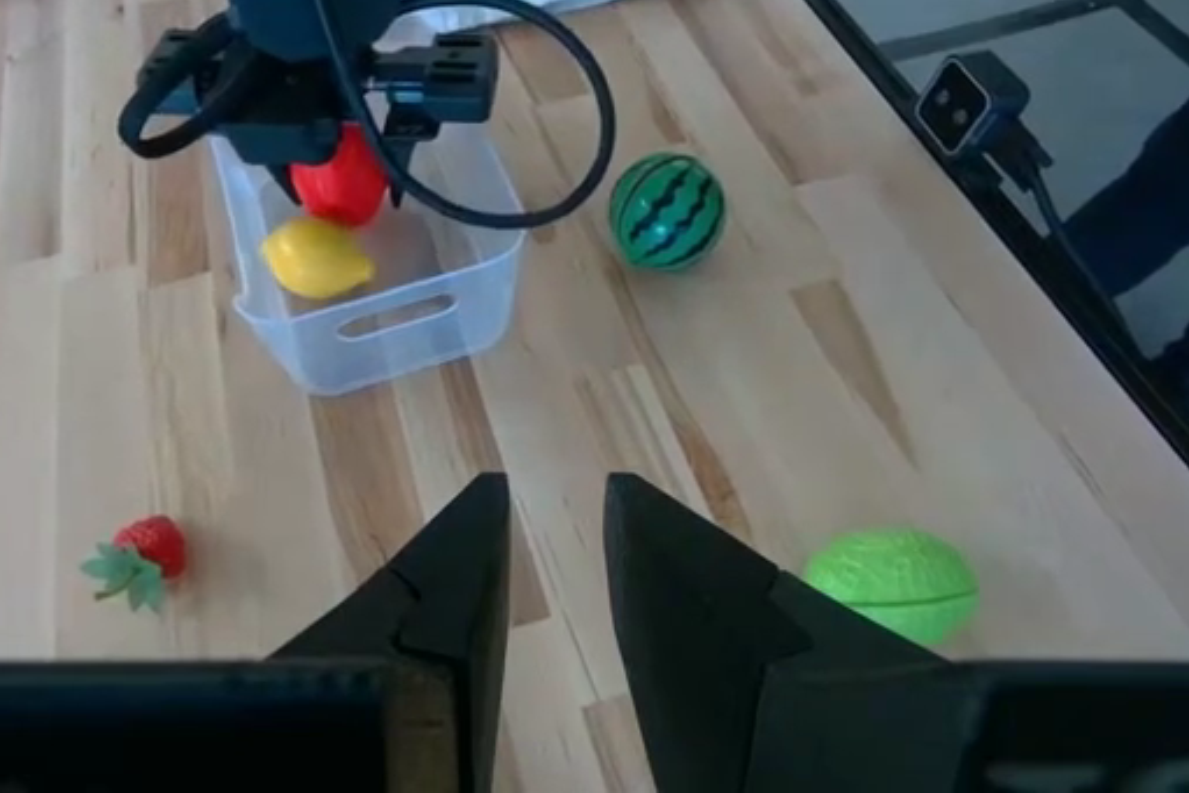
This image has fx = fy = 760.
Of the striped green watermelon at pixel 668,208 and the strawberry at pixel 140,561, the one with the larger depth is the striped green watermelon.
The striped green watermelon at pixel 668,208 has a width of 6.0 centimetres.
